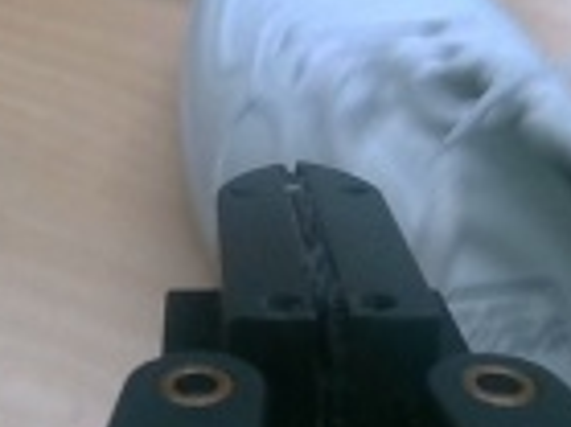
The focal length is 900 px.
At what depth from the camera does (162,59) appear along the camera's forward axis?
30.5 cm

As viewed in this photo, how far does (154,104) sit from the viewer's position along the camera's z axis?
0.293m

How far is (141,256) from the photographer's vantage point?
0.256 metres

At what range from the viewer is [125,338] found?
241 millimetres

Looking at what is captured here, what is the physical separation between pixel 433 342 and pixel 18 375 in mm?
177

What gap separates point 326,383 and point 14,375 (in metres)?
0.172

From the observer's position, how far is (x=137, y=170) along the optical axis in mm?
276

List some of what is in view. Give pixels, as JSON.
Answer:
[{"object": "sneaker", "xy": [351, 47]}]

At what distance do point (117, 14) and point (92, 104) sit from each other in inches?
1.78

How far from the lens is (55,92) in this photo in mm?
296

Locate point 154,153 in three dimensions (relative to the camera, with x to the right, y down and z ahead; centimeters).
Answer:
(-4.2, -1.9, 28.0)

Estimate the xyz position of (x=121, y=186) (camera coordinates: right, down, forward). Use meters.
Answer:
(-0.051, -0.008, 0.272)

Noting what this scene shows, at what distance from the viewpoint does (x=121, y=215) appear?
10.46 inches

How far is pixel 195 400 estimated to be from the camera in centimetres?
7.1
